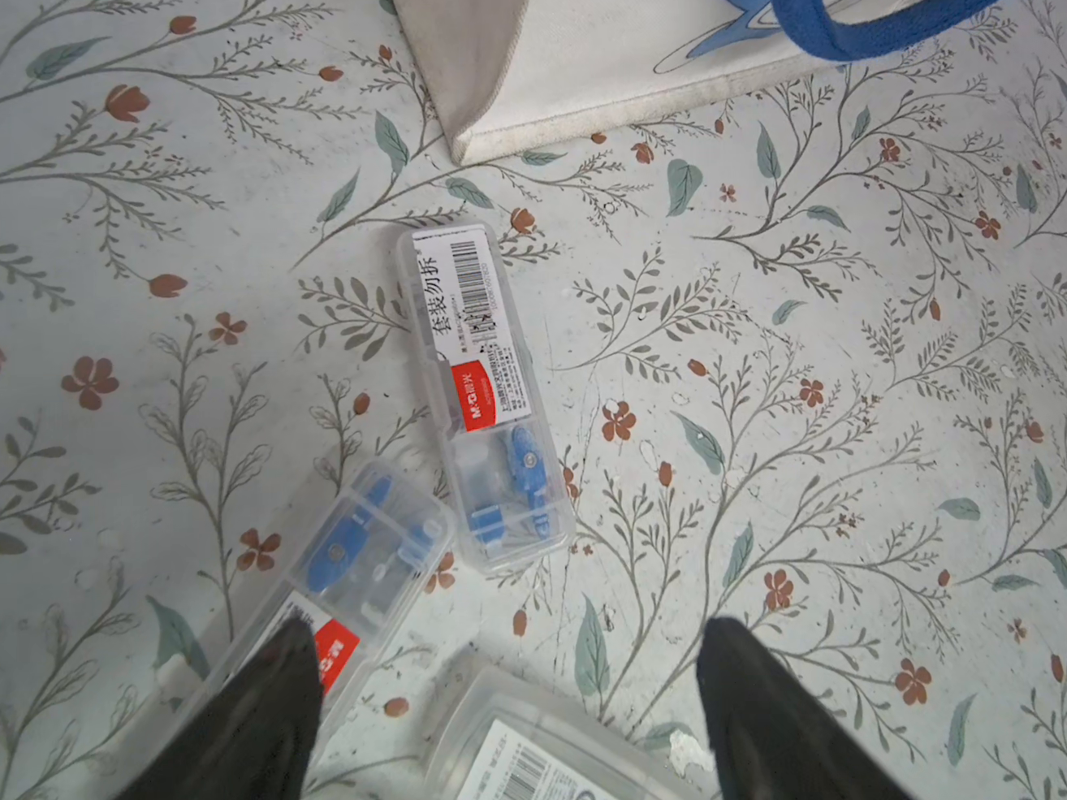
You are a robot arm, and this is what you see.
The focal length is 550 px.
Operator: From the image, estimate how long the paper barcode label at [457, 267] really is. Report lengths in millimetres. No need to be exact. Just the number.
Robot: 75
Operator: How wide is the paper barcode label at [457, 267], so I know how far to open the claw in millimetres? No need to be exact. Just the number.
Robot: 30
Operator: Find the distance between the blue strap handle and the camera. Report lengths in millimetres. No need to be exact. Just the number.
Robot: 196
